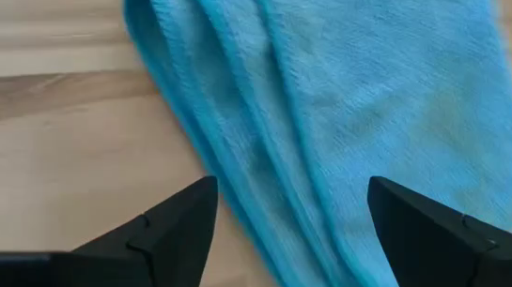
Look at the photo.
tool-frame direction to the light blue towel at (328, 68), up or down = Up.
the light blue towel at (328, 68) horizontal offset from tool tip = 0.6 inches right.
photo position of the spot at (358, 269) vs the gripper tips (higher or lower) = Lower.
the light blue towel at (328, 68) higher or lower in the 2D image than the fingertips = Higher.
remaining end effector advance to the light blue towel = 1.7 inches.
